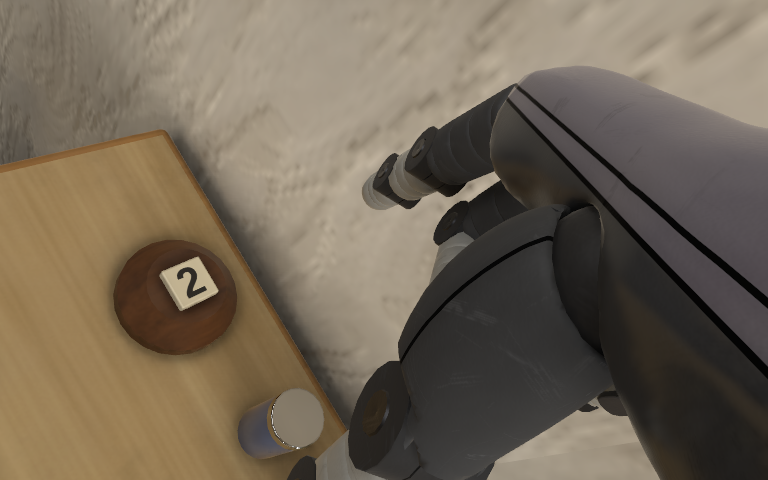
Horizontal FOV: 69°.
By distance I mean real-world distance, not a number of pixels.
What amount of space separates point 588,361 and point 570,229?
0.060 ft

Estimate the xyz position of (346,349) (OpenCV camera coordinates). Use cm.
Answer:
(-2.7, 8.0, 40.6)

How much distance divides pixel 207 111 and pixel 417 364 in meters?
0.372

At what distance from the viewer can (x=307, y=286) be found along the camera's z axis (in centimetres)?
41.0

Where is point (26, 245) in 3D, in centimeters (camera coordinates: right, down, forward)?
(-22.4, 0.3, 34.7)

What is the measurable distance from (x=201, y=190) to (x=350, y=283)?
0.150m

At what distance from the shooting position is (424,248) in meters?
0.321

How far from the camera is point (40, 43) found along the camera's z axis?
56.3 cm

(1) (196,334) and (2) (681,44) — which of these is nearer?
(2) (681,44)

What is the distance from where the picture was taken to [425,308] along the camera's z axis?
0.089 meters

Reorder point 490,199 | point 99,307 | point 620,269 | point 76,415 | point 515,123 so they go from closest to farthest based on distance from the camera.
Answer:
point 620,269, point 515,123, point 490,199, point 76,415, point 99,307

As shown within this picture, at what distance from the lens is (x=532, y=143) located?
0.326 feet

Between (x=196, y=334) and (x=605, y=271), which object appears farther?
(x=196, y=334)

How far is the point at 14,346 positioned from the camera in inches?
12.65

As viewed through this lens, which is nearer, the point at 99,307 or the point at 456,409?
the point at 456,409

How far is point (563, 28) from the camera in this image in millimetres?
228

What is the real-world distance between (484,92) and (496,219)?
12.8 cm

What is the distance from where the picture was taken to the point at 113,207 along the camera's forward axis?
0.388 metres

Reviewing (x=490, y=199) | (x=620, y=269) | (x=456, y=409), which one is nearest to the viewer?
(x=620, y=269)

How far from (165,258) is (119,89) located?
0.212m

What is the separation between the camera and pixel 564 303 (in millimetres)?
75

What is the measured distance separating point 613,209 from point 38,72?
0.679m

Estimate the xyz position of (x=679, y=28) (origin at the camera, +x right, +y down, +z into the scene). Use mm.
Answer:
(108, -77, 202)
